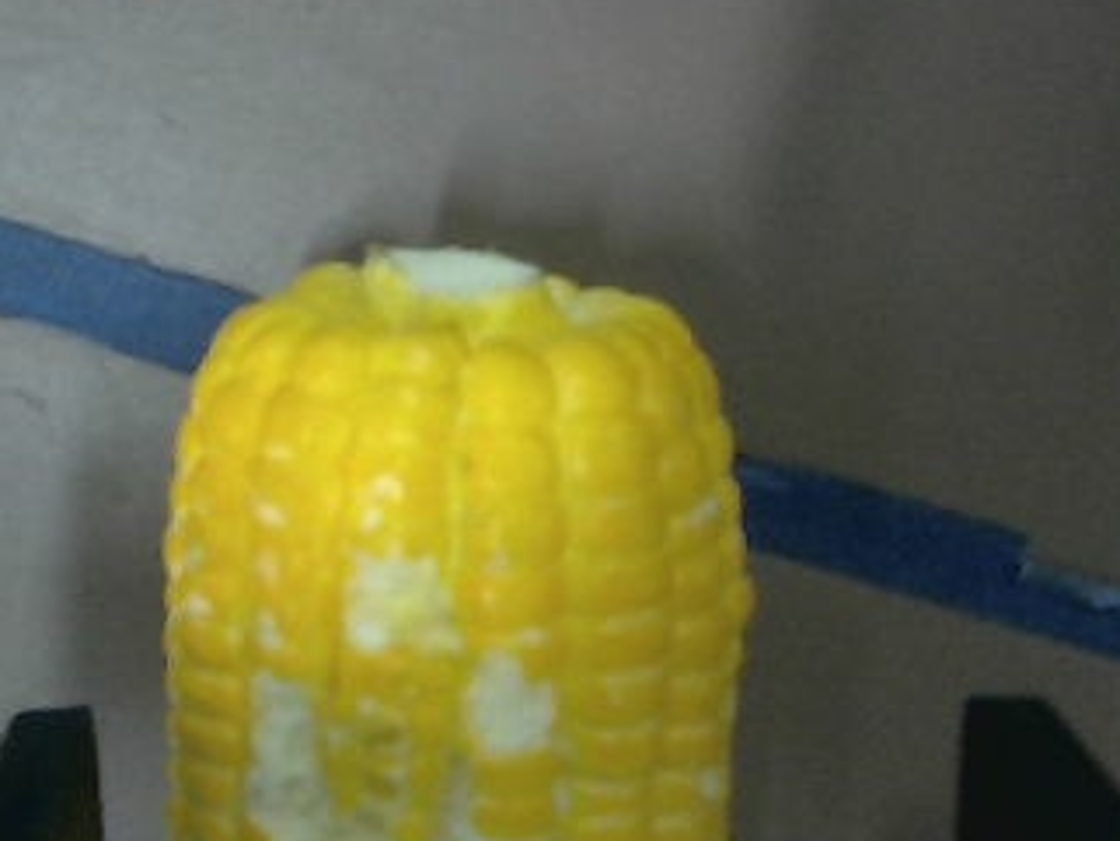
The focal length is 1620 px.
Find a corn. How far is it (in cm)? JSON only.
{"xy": [458, 560], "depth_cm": 12.4}
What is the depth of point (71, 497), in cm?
17.3
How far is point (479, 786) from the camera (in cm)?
12.4
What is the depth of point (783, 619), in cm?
17.2
